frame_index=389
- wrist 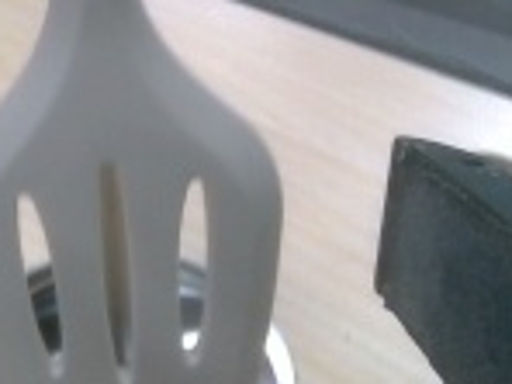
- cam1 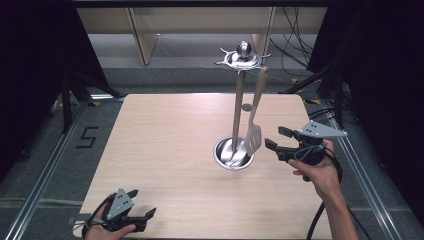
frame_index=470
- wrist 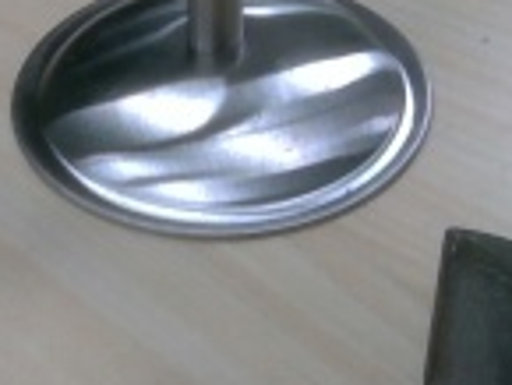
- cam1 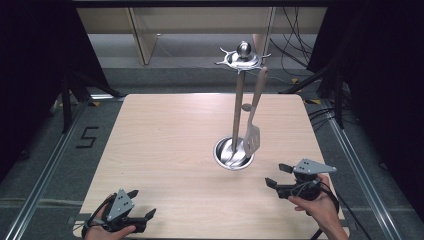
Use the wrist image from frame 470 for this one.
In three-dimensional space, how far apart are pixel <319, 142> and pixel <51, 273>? 9.7 centimeters
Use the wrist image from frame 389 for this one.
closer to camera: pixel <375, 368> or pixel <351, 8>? That would be pixel <375, 368>.
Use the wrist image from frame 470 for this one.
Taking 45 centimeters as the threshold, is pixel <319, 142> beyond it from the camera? No.
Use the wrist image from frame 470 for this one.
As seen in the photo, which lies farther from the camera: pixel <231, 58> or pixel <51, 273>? Pixel <231, 58> sits farther back.
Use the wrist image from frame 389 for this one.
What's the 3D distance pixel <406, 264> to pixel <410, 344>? I get 25.3 centimeters.
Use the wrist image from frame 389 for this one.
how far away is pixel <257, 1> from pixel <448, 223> roughly 203.1 centimeters
